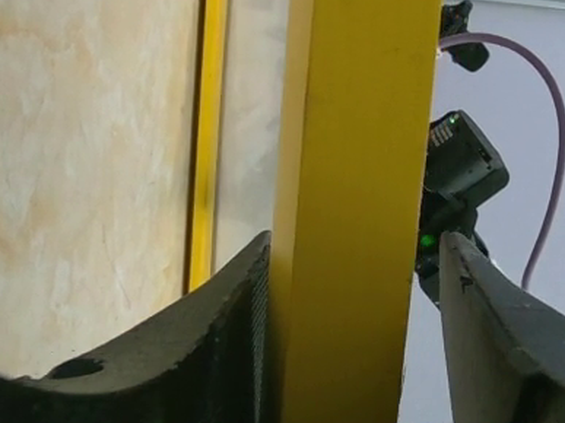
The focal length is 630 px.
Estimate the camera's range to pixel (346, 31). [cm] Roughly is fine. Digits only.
8

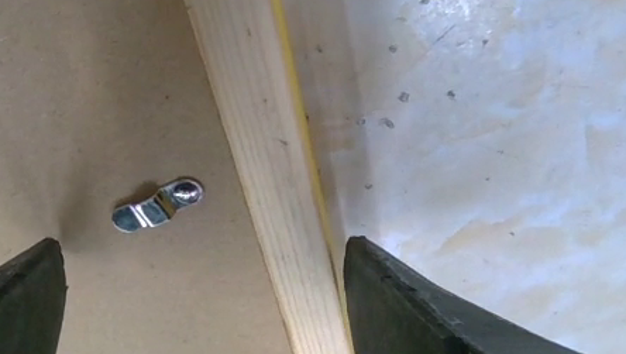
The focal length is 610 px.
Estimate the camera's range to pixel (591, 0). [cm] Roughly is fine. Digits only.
13

